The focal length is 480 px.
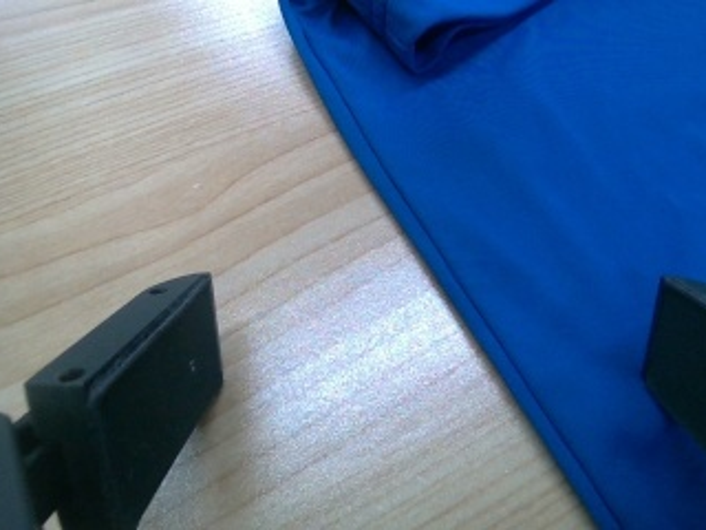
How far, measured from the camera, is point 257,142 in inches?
5.19

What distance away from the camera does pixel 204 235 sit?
119mm

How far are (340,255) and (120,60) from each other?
98 mm

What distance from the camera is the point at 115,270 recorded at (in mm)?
116

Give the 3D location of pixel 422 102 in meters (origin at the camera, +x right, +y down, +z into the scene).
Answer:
(0.020, -0.045, 0.133)

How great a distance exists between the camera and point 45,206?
0.414 ft

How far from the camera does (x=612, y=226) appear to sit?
0.367 ft

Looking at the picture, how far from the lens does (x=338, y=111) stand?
13.3 centimetres

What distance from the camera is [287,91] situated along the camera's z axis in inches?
5.52

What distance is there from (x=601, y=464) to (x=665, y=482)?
0.039ft

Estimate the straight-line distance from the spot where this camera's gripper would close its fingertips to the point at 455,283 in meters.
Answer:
0.007

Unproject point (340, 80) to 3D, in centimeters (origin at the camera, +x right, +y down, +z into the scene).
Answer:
(-0.3, -5.3, 13.9)

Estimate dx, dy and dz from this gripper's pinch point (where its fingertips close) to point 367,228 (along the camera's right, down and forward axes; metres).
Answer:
(-0.015, -0.016, 0.004)

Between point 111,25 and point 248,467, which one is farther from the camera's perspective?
point 111,25

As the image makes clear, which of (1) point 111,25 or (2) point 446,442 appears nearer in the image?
(2) point 446,442

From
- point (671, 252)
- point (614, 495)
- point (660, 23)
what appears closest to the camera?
point (614, 495)

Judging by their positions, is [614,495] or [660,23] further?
[660,23]

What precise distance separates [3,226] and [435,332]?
10.9 centimetres

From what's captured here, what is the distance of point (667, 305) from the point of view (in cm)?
7.7

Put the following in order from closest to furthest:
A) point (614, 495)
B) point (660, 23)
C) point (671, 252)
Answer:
point (614, 495)
point (671, 252)
point (660, 23)

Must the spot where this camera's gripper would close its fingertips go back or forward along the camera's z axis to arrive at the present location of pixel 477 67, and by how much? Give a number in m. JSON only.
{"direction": "forward", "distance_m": 0.026}

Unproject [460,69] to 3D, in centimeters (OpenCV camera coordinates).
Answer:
(3.2, -5.7, 13.8)

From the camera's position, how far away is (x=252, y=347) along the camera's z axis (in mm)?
105

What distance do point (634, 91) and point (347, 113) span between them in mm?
83

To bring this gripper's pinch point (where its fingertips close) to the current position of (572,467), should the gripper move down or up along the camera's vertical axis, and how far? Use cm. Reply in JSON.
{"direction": "down", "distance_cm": 3.1}

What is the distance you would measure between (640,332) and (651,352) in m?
0.020

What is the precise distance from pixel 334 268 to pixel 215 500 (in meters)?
0.053
